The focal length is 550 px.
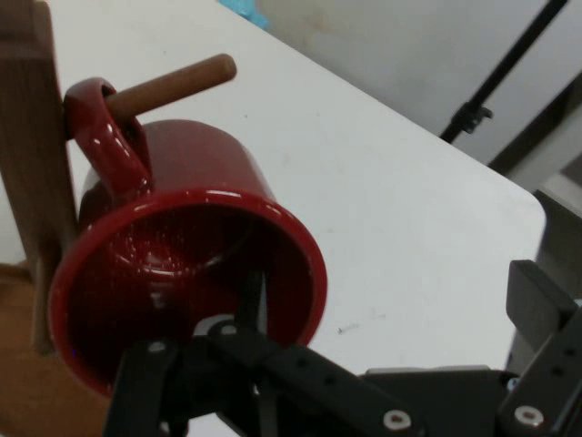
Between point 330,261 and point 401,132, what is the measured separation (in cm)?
19.2

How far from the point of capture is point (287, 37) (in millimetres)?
1014

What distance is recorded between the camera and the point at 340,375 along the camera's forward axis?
110mm

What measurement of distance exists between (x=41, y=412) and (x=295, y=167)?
0.989ft

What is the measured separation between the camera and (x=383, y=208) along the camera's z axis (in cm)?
54.9

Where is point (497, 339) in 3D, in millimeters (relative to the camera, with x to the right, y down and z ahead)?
(191, 112, 513)

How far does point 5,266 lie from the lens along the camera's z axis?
0.923 feet

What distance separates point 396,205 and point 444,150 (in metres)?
0.10

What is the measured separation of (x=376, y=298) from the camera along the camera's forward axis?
0.50 m

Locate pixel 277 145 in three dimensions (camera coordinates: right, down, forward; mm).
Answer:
(-14, -73, 552)

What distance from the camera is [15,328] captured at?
397mm

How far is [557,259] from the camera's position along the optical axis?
128.9cm

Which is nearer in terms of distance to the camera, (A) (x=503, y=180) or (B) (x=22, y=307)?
(B) (x=22, y=307)

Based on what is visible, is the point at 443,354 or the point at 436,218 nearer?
the point at 443,354

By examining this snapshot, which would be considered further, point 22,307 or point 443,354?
point 443,354

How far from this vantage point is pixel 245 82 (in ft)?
1.91

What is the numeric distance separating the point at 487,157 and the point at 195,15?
0.63 meters
